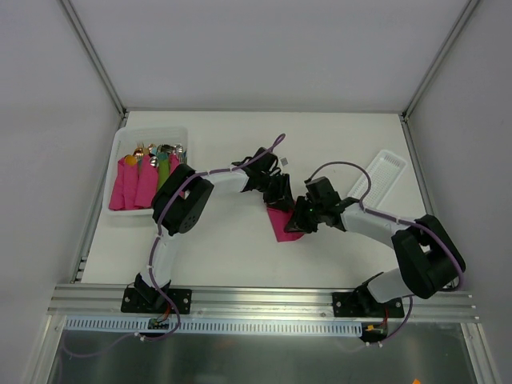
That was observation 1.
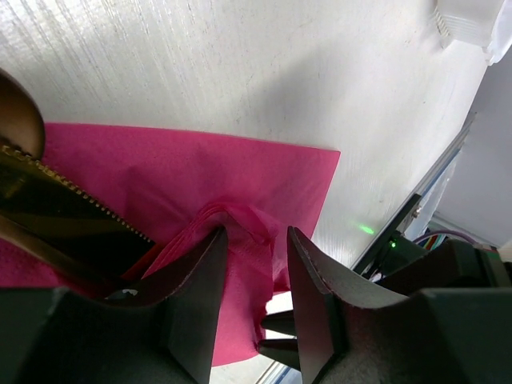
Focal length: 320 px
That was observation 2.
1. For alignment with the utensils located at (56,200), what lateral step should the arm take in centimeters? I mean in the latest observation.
left 4.7
